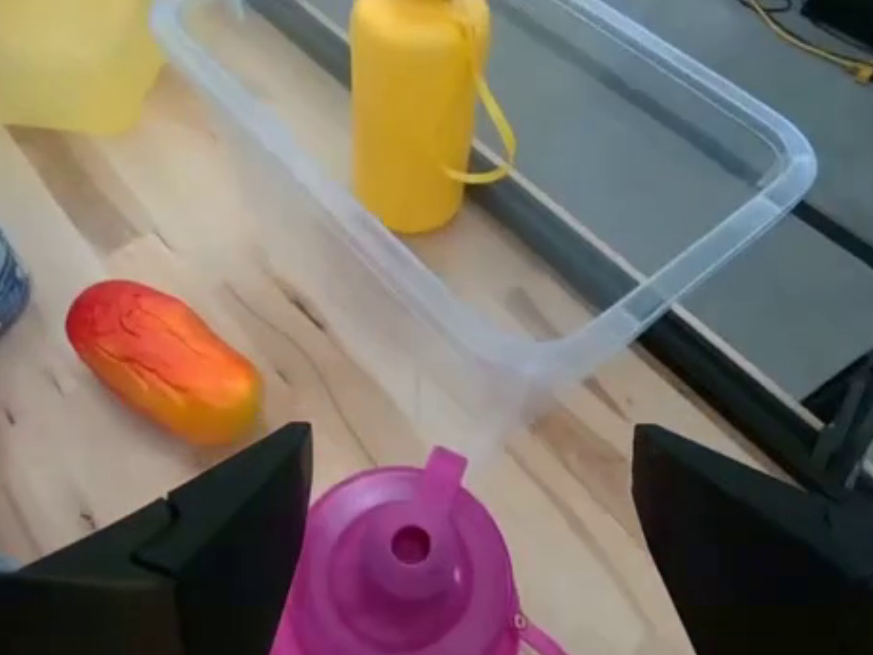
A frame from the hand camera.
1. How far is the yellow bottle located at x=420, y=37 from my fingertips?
251 mm
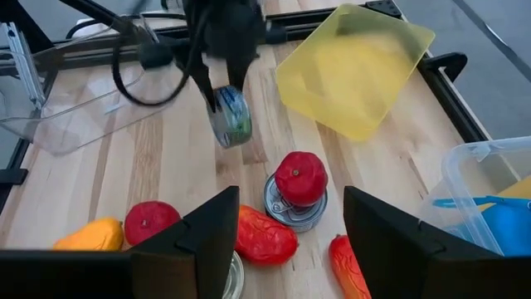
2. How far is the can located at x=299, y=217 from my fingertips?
253 mm
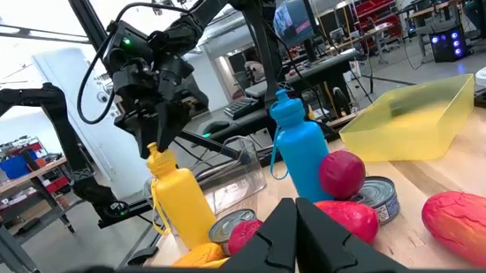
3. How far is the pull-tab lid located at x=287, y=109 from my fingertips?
337 mm
